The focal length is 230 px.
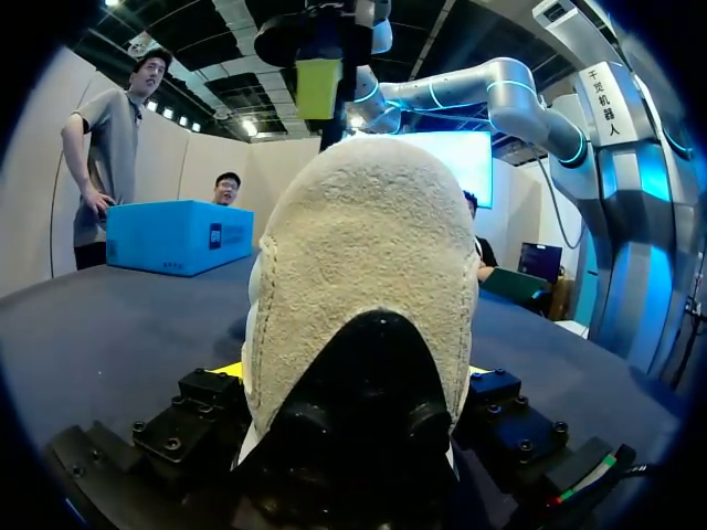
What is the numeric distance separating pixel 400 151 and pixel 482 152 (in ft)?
6.428

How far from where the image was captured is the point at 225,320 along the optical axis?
219mm

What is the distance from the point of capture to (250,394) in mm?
61

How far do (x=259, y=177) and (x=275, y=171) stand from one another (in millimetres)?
222

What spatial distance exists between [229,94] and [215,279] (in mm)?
5909

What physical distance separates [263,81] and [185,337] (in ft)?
17.141

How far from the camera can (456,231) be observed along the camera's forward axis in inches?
2.73

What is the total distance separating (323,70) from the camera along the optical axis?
97 mm

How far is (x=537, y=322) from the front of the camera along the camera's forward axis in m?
0.285

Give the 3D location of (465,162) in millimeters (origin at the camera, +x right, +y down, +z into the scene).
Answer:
(913, -861, 1576)

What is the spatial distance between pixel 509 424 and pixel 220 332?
0.735ft

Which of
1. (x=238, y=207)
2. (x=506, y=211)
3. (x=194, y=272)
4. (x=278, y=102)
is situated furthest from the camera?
(x=278, y=102)

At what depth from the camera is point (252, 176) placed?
7.991ft

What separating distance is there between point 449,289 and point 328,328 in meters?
0.036

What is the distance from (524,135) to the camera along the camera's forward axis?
339 millimetres

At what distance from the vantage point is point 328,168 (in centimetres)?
6.7

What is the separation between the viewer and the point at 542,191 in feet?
7.281

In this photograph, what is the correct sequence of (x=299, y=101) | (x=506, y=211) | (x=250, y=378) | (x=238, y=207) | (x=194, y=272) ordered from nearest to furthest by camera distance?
(x=250, y=378) → (x=299, y=101) → (x=194, y=272) → (x=506, y=211) → (x=238, y=207)

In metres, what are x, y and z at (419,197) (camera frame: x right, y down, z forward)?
(0.021, -0.022, 0.067)

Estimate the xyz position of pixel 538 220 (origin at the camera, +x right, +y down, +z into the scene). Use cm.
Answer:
(243.2, -64.8, 227.7)

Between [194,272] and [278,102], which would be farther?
[278,102]

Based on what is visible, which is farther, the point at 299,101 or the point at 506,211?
the point at 506,211

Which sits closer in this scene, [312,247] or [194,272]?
[312,247]
